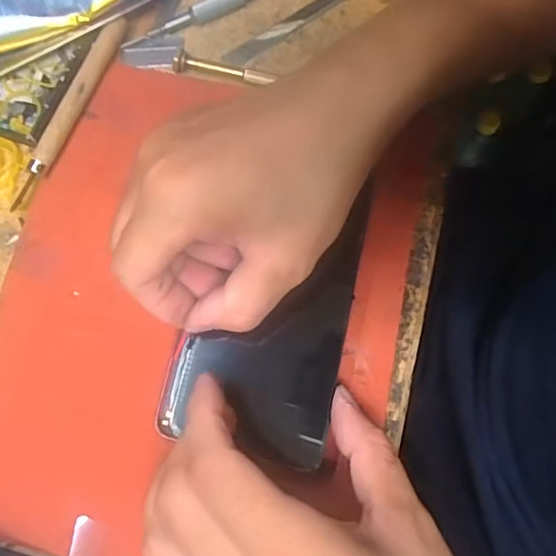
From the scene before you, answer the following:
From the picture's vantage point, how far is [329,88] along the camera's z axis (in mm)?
209

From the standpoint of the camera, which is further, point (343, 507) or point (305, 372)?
point (305, 372)

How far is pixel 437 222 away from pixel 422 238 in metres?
0.013

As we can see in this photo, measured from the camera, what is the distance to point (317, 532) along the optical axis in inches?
7.46

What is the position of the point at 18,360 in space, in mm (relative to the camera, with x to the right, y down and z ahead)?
(-132, 42, 274)

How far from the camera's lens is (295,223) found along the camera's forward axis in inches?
8.35

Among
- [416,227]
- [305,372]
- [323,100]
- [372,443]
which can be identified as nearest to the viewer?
[323,100]

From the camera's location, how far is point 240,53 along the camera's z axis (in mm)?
319

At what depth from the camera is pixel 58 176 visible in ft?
0.962

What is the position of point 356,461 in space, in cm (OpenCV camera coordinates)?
(3.2, 7.5, 23.3)

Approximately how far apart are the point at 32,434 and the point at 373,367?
17.1cm

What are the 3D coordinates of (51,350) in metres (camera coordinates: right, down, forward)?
(-0.117, 0.037, 0.279)

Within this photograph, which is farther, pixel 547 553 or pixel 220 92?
pixel 547 553

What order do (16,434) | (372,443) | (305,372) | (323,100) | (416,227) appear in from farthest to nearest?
(305,372), (416,227), (16,434), (372,443), (323,100)

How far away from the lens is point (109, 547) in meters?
0.255

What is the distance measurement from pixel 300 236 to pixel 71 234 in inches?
5.49

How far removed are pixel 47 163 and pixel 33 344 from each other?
0.096 m

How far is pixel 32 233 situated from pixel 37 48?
11.0 centimetres

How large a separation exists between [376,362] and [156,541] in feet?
0.424

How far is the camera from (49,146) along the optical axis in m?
0.285

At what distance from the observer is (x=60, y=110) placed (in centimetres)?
28.8

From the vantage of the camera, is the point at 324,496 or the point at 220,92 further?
the point at 220,92

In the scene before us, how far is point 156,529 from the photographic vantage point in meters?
0.214
